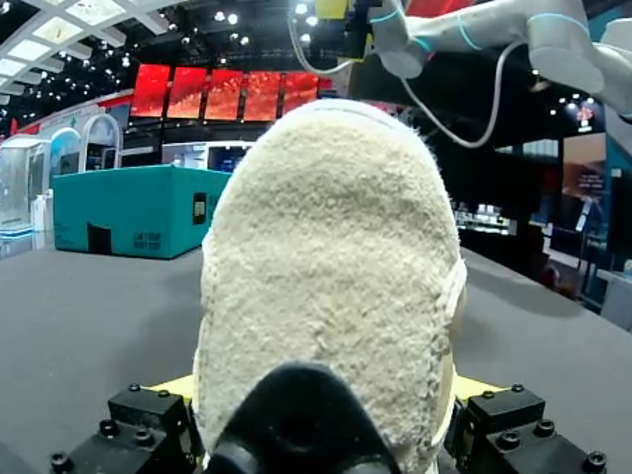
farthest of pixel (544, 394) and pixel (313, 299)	Pixel (544, 394)
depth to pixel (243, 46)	4545 millimetres
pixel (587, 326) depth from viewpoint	222 millimetres
